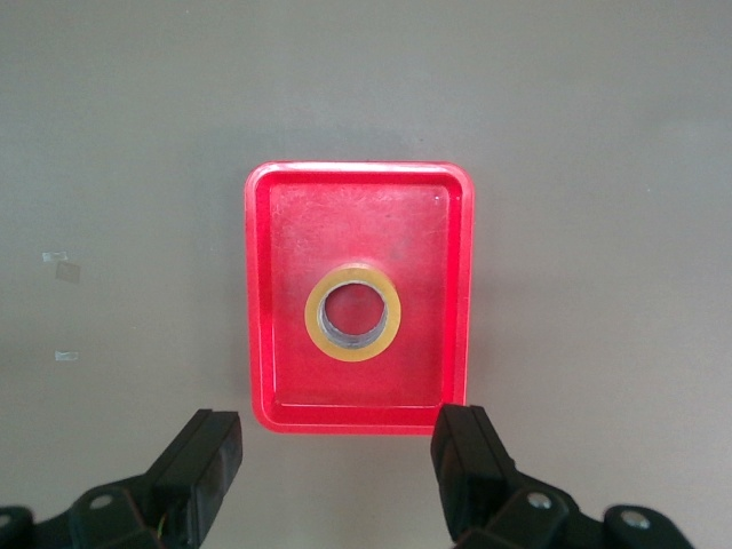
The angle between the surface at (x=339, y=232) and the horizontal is 1°.
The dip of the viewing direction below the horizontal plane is 81°.
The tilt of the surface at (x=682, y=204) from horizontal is 0°.
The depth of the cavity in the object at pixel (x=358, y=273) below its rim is 4.7 cm.
